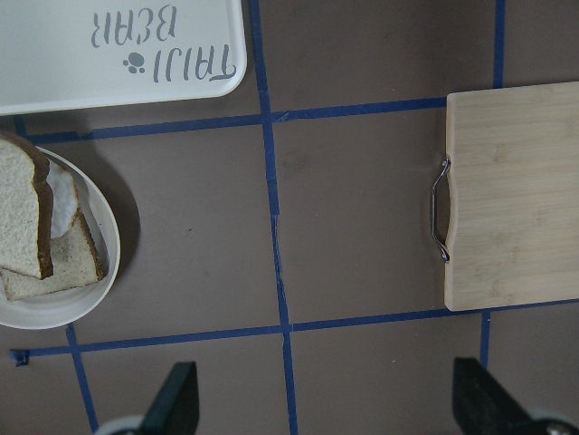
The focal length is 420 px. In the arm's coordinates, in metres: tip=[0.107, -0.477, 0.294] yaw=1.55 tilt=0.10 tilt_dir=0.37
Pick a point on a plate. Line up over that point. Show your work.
Plate: at (59, 308)
Where the gripper would land: (291, 214)
Error right in the picture ~ -0.255 m
Error up in the picture ~ -0.092 m
Picture right, in the arm's axes = (cos(yaw), sin(yaw)) = (cos(1.55), sin(1.55)) = (0.021, 1.000)
Picture up, in the arm's axes = (-sin(yaw), cos(yaw)) = (-1.000, 0.021)
Move = error right * picture right + error up * picture up = -0.255 * (0.021, 1.000) + (-0.092) * (-1.000, 0.021) = (0.087, -0.257) m
New position = tip + move = (0.107, -0.477) + (0.087, -0.257) = (0.194, -0.734) m
Distance to move = sqrt(0.087**2 + (-0.257)**2) = 0.271 m
Already lined up (within 0.02 m)? 0.271 >= 0.02, so no
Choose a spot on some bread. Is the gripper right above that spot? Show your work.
Bread: at (24, 189)
Where the gripper would land: (291, 214)
Error right in the picture ~ -0.243 m
Error up in the picture ~ 0.043 m
Picture right, in the arm's axes = (cos(yaw), sin(yaw)) = (cos(1.55), sin(1.55)) = (0.021, 1.000)
Picture up, in the arm's axes = (-sin(yaw), cos(yaw)) = (-1.000, 0.021)
Move = error right * picture right + error up * picture up = -0.243 * (0.021, 1.000) + 0.043 * (-1.000, 0.021) = (-0.048, -0.242) m
New position = tip + move = (0.107, -0.477) + (-0.048, -0.242) = (0.059, -0.719) m
Distance to move = sqrt((-0.048)**2 + (-0.242)**2) = 0.247 m
Lined up (within 0.02 m)? 0.247 >= 0.02, so no
